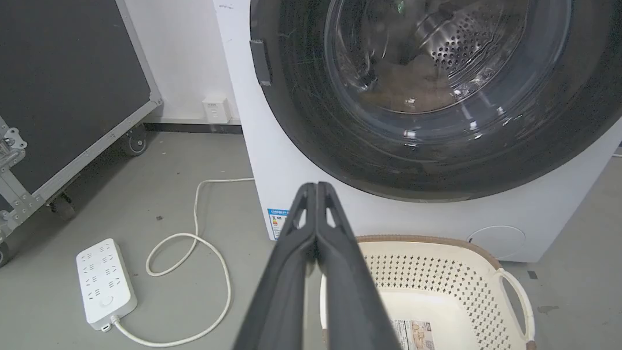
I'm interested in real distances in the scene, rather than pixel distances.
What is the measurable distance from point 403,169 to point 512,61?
212 millimetres

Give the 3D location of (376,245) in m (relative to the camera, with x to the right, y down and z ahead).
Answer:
(0.125, 0.136, 0.542)

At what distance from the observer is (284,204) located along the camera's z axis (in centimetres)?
61.0

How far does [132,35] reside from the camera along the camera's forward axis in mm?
1000

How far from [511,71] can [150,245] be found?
2.894 ft

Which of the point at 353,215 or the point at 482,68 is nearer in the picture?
the point at 482,68

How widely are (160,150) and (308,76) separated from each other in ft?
3.21

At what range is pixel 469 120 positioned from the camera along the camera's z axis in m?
0.42

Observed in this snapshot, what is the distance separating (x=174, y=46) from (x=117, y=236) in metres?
0.68

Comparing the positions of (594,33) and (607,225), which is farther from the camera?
(607,225)

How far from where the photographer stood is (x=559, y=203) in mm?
482

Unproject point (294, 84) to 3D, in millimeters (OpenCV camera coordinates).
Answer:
(-25, -132, 412)

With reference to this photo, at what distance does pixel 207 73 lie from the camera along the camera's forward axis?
1079 millimetres

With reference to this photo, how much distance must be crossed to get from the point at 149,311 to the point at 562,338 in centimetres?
84.0

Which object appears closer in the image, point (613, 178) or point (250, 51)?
point (250, 51)

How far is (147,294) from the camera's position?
65.7cm

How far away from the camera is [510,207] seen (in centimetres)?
50.7

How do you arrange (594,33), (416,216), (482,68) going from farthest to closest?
1. (416,216)
2. (482,68)
3. (594,33)

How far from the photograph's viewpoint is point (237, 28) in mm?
397

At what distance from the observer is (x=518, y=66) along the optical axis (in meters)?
0.37

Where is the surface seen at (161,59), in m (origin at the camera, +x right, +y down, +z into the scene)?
(-0.569, -0.438, 1.076)

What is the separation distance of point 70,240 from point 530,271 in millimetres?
1207

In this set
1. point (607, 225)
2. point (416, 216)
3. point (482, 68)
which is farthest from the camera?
point (607, 225)
